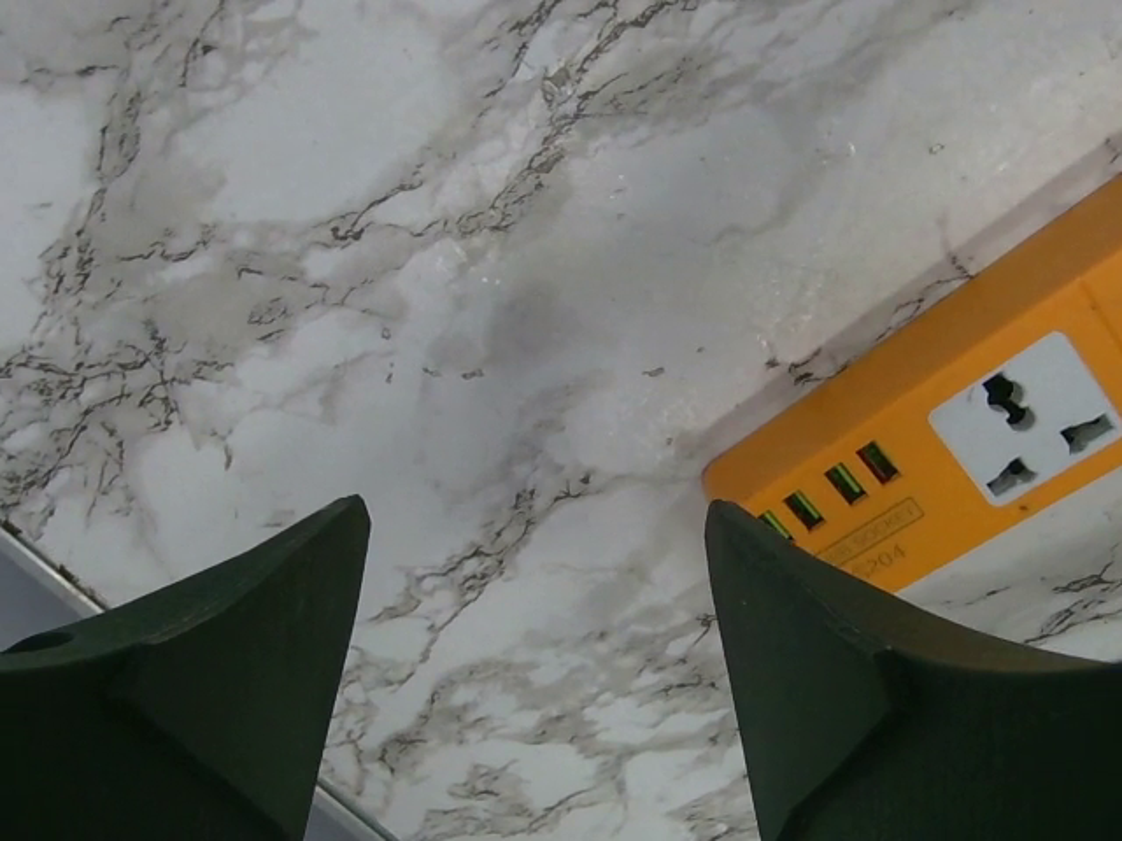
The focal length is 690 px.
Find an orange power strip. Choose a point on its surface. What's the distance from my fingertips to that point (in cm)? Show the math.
Where the fingertips would meet: pixel (535, 516), depth ≈ 14.9 cm
Orange power strip: pixel (979, 416), depth ≈ 16.3 cm
Ahead = object depth − fingertip depth = 16.3 − 14.9 = 1.4 cm
Right of the fingertips ≈ 10.6 cm
Down from the fingertips ≈ -2.2 cm
Distance = √(ahead² + right² + down²) = √(1.4² + 10.6² + (-2.2)²) = 10.9 cm
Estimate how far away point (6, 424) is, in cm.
23.4
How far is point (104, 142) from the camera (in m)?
0.192
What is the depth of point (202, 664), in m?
0.082
